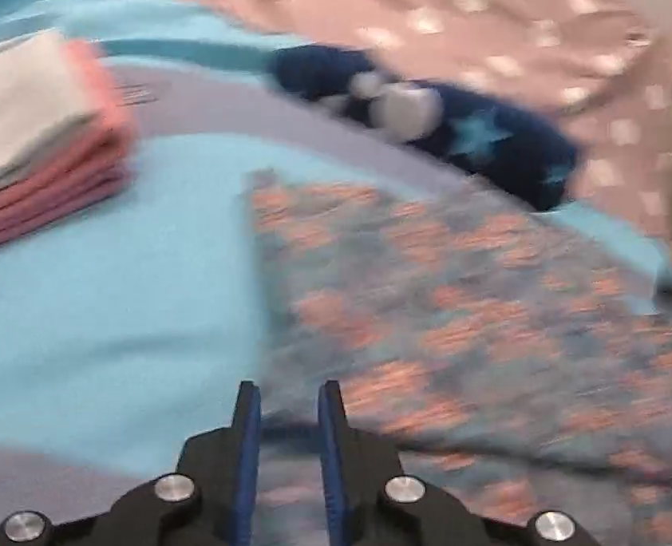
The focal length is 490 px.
- What is the distance between the camera and the floral garment located at (x=486, y=338) (centimetres)? Answer in JSON.
- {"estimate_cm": 26.3}
- camera to point (x=461, y=200) distance pls
In centimetres, please. Answer in JSON.
- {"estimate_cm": 37.8}
- What's the distance from my viewpoint to point (x=191, y=191) (centimetres)? Answer in JSON.
- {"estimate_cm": 27.7}
- Range to point (x=35, y=421) (centimetres)? Answer in JSON.
- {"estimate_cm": 14.6}
- which is deeper point (x=416, y=445) or point (x=195, y=282)
Answer in JSON.
- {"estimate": "point (x=195, y=282)"}
- Point (x=391, y=480) — depth (centimetres)? Answer in JSON.
- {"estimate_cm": 8.0}
- Work out how far point (x=461, y=200) is from the floral garment located at (x=486, y=338). In centimetres, please. Answer in JSON.
- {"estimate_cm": 14.8}
- In three-dimensional space, how far apart are point (x=191, y=191) and point (x=416, y=445) (centimetres)? Answer in JSON.
- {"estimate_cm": 18.8}
